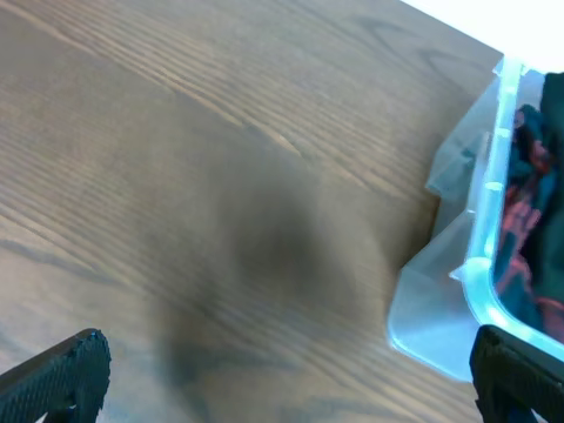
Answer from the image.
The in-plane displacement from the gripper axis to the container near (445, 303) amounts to 107 mm right and 90 mm down.
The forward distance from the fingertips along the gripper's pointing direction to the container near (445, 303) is 125 mm.
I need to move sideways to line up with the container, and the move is 107 mm right.
